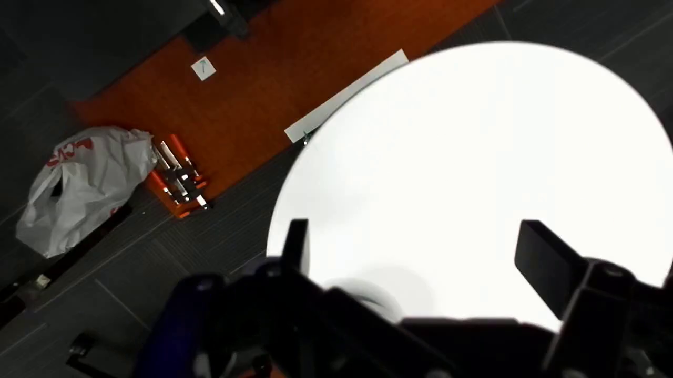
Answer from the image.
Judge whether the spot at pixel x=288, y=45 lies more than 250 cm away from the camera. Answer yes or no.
no
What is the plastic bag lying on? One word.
Floor
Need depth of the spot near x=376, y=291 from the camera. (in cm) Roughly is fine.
about 55 cm
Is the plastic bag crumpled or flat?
The plastic bag is crumpled.
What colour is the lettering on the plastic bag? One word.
Red
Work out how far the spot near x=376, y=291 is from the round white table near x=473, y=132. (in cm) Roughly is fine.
about 26 cm
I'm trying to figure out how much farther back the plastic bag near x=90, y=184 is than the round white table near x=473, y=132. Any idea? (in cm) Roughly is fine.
about 44 cm
